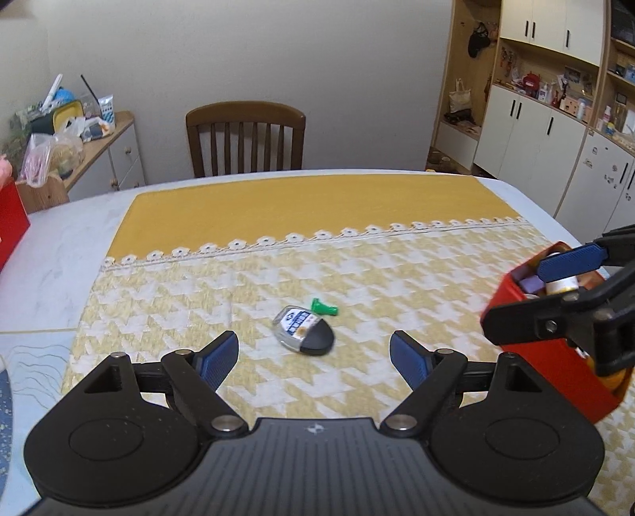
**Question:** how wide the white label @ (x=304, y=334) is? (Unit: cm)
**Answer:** The white label @ (x=304, y=334) measures 2.4 centimetres across.

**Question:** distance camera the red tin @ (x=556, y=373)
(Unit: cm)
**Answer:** By my estimate, the red tin @ (x=556, y=373) is 18.6 centimetres from the camera.

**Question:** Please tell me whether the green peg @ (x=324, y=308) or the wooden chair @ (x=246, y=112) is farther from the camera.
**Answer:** In this photo, of the green peg @ (x=324, y=308) and the wooden chair @ (x=246, y=112), the more distant one is the wooden chair.

